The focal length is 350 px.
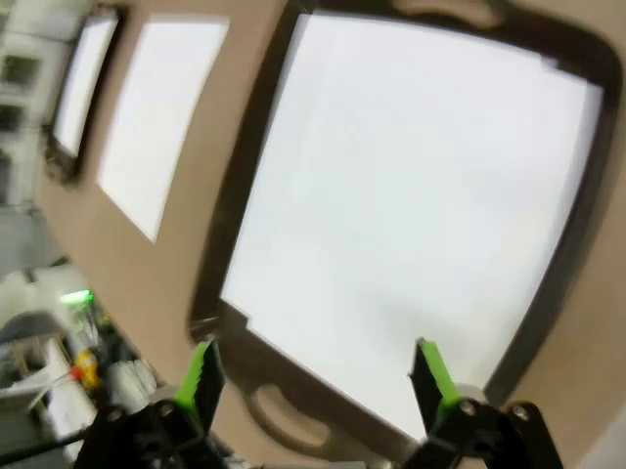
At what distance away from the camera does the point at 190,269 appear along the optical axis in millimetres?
388

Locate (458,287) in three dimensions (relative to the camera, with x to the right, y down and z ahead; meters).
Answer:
(0.099, 0.032, 0.231)

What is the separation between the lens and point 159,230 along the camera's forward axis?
41.9 centimetres

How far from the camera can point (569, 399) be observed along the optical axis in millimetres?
189

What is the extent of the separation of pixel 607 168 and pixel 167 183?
444 mm

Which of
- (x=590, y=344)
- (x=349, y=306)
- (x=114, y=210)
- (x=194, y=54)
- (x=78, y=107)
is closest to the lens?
(x=590, y=344)

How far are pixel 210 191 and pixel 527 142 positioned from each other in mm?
303

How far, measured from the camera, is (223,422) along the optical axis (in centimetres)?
37.7

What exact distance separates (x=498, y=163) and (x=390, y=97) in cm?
9.5

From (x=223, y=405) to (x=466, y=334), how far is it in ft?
0.944

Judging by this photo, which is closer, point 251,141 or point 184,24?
point 251,141

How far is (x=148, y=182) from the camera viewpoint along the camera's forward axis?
0.431 metres

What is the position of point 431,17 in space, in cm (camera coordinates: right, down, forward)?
(9.0, -17.4, 22.3)

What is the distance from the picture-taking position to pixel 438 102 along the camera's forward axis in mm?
230

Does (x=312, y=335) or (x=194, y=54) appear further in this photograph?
(x=194, y=54)

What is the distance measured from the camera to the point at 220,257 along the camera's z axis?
336 millimetres

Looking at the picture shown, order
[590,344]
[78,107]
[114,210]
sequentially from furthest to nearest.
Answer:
[78,107]
[114,210]
[590,344]

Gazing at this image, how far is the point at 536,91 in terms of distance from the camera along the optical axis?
0.191 m

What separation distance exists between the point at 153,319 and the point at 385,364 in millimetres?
329

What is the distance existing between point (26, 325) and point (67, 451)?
3.767 metres

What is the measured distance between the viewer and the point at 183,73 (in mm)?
389

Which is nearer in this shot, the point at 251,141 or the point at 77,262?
the point at 251,141

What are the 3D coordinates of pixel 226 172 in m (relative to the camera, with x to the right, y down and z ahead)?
(-0.080, -0.063, 0.309)
